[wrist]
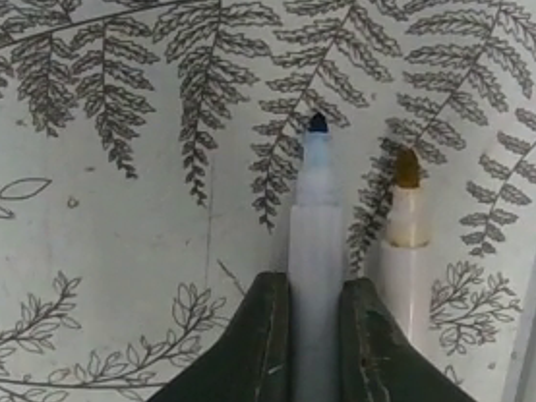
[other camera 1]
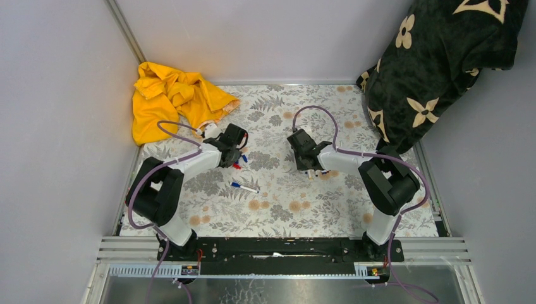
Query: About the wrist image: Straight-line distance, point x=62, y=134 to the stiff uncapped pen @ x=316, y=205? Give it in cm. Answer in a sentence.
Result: The straight-line distance between point x=62, y=134 and the stiff uncapped pen @ x=316, y=205 is 4 centimetres.
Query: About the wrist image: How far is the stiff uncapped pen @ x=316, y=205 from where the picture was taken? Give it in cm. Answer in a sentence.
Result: Seen from the camera, the stiff uncapped pen @ x=316, y=205 lies at a depth of 14 centimetres.
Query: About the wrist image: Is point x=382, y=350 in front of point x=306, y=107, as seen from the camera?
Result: yes
